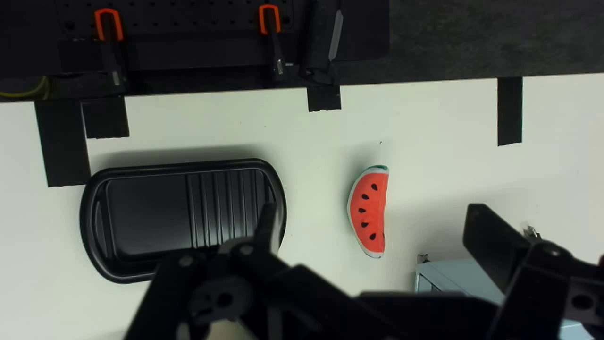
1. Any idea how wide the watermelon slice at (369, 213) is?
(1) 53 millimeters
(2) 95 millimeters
(1)
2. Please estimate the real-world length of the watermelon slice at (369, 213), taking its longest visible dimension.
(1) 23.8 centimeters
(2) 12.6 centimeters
(2)
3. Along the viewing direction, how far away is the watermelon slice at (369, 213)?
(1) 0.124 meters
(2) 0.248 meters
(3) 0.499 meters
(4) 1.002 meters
(3)
